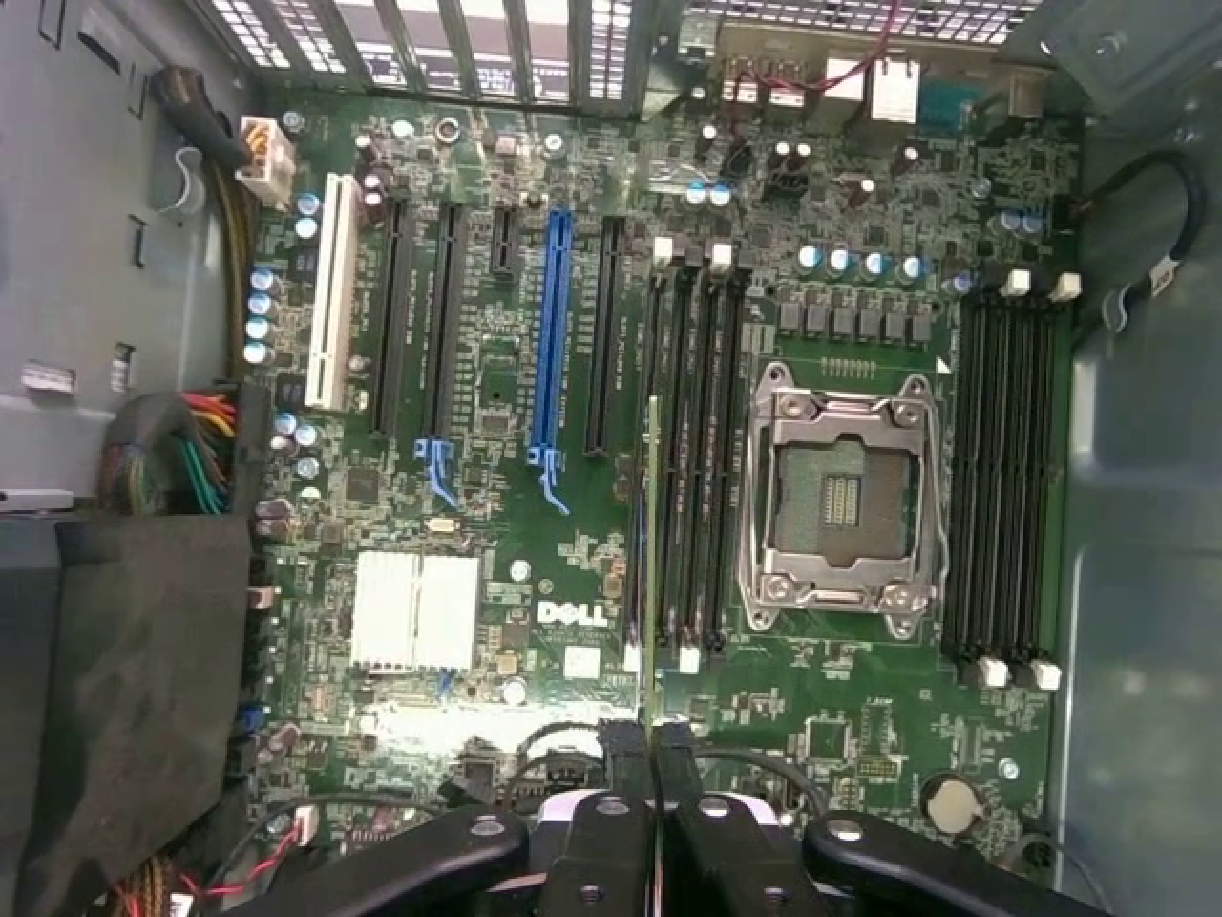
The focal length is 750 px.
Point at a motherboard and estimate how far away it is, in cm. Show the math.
Location: (489, 281)
Endpoints: (274, 446), (1058, 489)
Span in the image = √((1058 − 274)² + (489 − 446)²) = 785 px
Actual span ≈ 30.2 cm
Depth = focal length × actual span ÷ span in the image = 750 × 30.2 ÷ 785 = 28.9 cm
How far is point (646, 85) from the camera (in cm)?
27.5
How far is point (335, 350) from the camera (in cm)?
27.3
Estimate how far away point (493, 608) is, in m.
0.28
